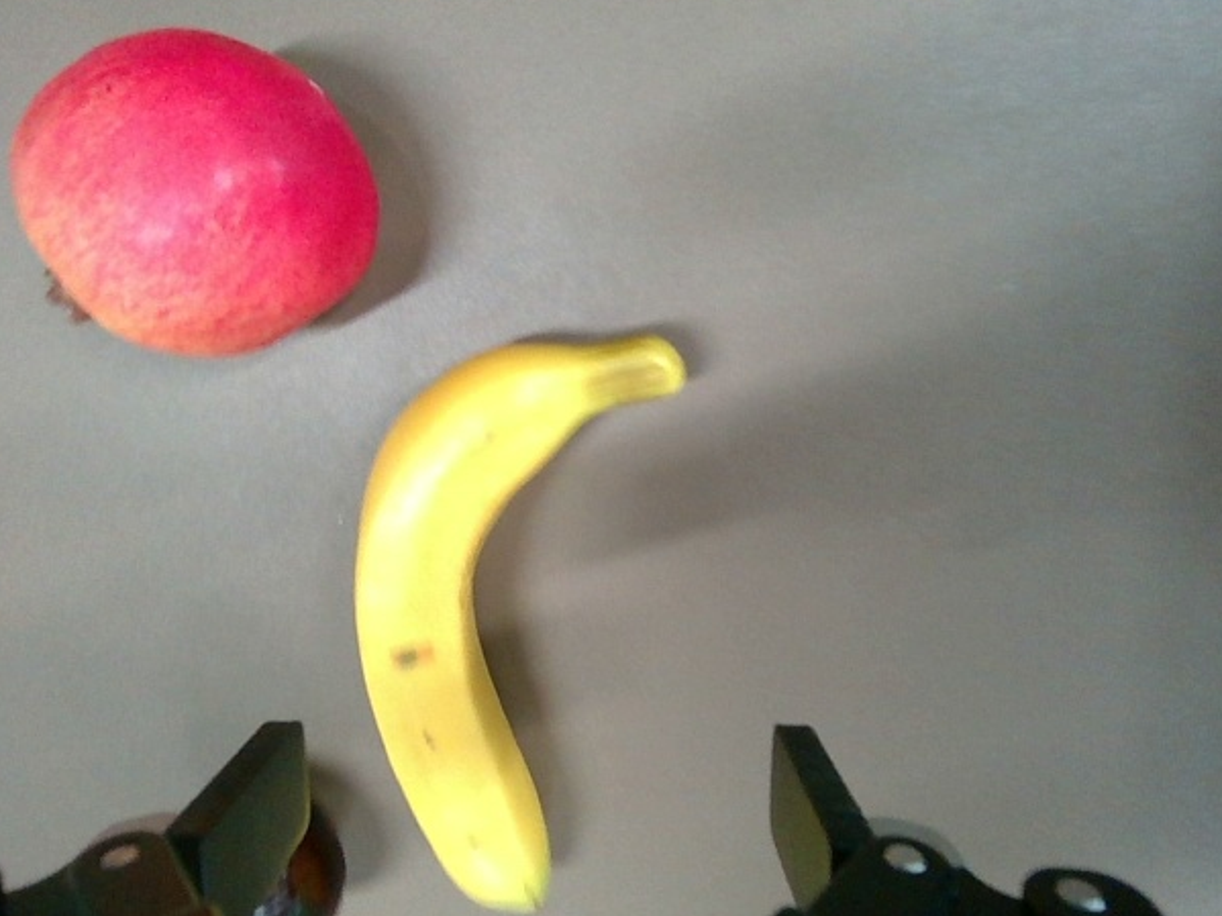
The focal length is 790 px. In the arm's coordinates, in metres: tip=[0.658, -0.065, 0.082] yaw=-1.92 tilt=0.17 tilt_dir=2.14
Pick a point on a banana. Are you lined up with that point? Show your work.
Banana: pixel (474, 437)
Spot straight below the gripper: (585, 599)
Gap right in the picture ≈ -0.025 m
Gap up in the picture ≈ 0.059 m
Picture right, in the arm's axes = (cos(yaw), sin(yaw)) = (cos(-1.92), sin(-1.92)) = (-0.342, -0.940)
Picture up, in the arm's axes = (-sin(yaw), cos(yaw)) = (0.940, -0.342)
Move = gap right × picture right + gap up × picture up = -0.025 × (-0.342, -0.940) + 0.059 × (0.940, -0.342) = (0.064, 0.003) m
Goal = tip + move = (0.658, -0.065) + (0.064, 0.003) = (0.722, -0.062) m
Distance to move = √(0.064² + 0.003²) = 0.064 m
Lined up (within 0.02 m)? 0.064 ≥ 0.02, so no
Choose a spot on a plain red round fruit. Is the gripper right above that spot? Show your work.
Plain red round fruit: pixel (194, 182)
Spot straight below the gripper: (585, 599)
Gap right in the picture ≈ -0.071 m
Gap up in the picture ≈ 0.120 m
Picture right, in the arm's axes = (cos(yaw), sin(yaw)) = (cos(-1.92), sin(-1.92)) = (-0.342, -0.940)
Picture up, in the arm's axes = (-sin(yaw), cos(yaw)) = (0.940, -0.342)
Move = gap right × picture right + gap up × picture up = -0.071 × (-0.342, -0.940) + 0.120 × (0.940, -0.342) = (0.137, 0.026) m
Goal = tip + move = (0.658, -0.065) + (0.137, 0.026) = (0.795, -0.039) m
Distance to move = √(0.137² + 0.026²) = 0.139 m
Lined up (within 0.02 m)? 0.139 ≥ 0.02, so no
